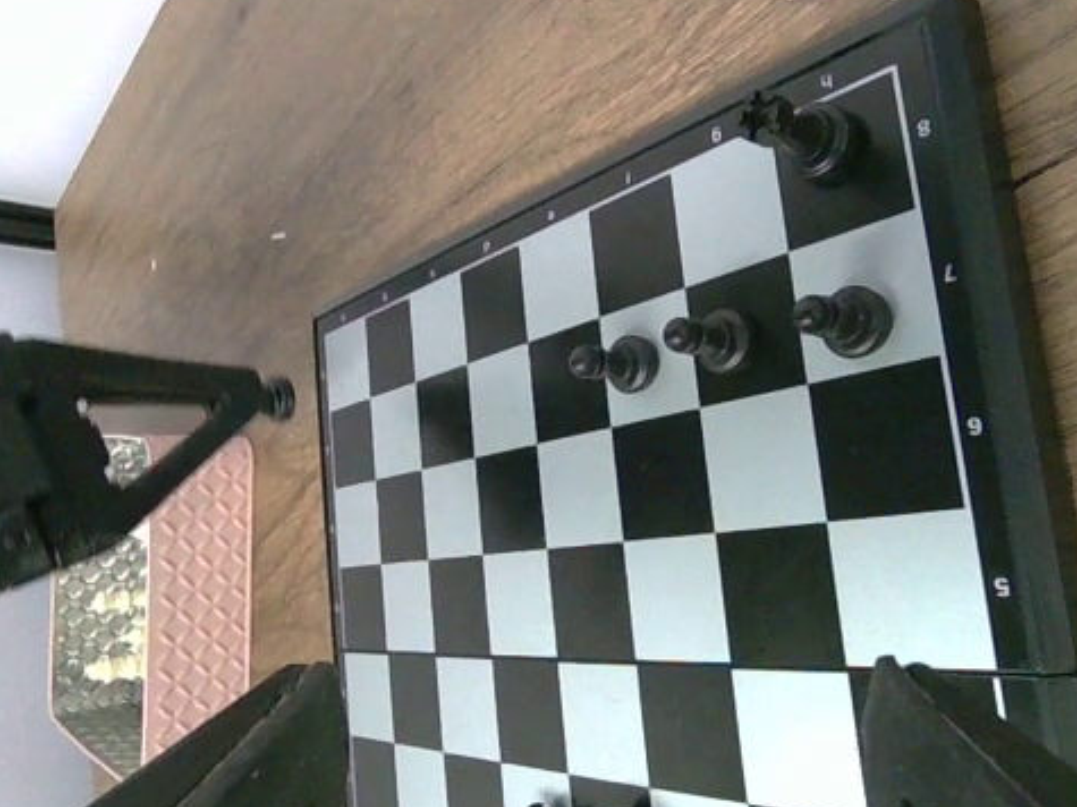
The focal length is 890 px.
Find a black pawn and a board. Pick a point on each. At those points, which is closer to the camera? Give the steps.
Black pawn: pixel (853, 320), depth ≈ 18.6 cm
Board: pixel (611, 599), depth ≈ 24.5 cm
Depths: 18.6 < 24.5
Closer: black pawn
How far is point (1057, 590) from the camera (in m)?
0.165
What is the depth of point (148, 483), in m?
0.268
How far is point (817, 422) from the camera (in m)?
0.201
